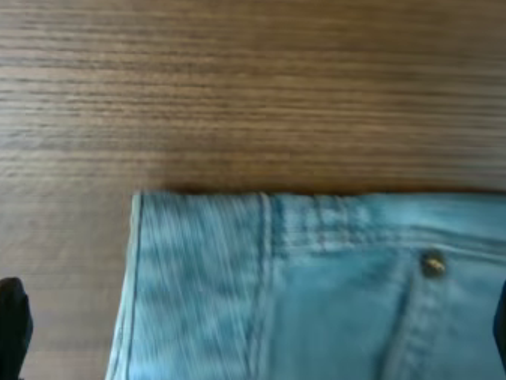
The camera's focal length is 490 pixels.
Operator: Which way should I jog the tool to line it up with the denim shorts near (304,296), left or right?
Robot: In the photo, the denim shorts near (304,296) is found to the right of the gripper.
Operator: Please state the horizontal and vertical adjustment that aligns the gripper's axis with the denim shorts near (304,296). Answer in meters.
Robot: In the end effector's frame, pointing the fingers straight at the denim shorts near (304,296) calls for a shift of 0.014 m to the right and 0.053 m down.
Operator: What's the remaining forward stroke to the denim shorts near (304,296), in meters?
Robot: Along the tool axis, the denim shorts near (304,296) sits beyond the tool tip by 0.054 m.
